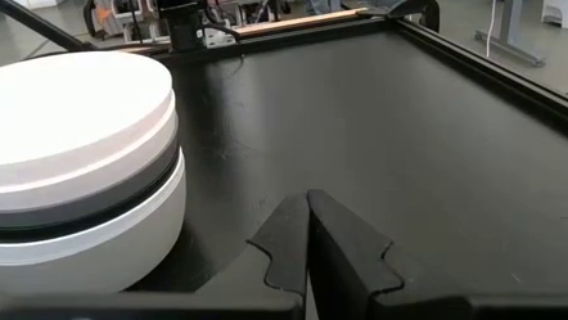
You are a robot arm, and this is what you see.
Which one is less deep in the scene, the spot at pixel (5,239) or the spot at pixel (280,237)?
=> The spot at pixel (280,237).
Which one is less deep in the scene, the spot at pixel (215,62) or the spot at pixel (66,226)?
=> The spot at pixel (66,226).
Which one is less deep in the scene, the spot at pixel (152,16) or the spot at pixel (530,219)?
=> The spot at pixel (530,219).
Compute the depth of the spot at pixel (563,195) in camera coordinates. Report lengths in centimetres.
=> About 31.6 centimeters.
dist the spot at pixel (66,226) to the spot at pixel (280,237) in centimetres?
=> About 17.9 centimeters.
